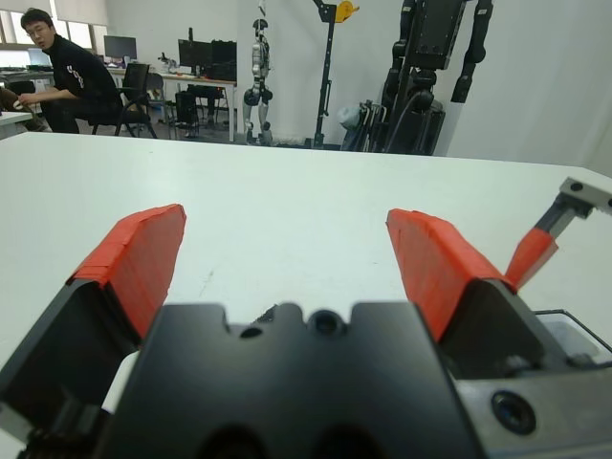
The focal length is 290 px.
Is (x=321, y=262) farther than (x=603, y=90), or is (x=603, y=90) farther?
(x=603, y=90)

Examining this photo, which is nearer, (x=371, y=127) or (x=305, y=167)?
(x=305, y=167)

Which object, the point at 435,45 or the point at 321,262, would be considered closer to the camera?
the point at 321,262

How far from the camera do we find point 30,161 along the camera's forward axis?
473 millimetres

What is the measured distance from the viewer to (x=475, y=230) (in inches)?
14.10

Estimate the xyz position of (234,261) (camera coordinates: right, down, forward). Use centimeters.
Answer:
(-5.1, 2.1, 27.4)

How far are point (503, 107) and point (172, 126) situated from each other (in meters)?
3.229

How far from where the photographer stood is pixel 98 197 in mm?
371

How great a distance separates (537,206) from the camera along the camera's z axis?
1.448 feet

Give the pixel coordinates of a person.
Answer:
(59, 79)

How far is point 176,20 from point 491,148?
11.617ft

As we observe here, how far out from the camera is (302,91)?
9.338 feet

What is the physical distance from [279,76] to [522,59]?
1984mm

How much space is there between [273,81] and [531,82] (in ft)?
7.018

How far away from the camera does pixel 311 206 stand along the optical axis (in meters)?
0.389

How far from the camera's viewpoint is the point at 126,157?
0.521 meters

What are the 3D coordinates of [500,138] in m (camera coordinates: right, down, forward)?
(1.727, -0.823, 2.324)

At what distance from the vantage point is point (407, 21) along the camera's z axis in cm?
175.4
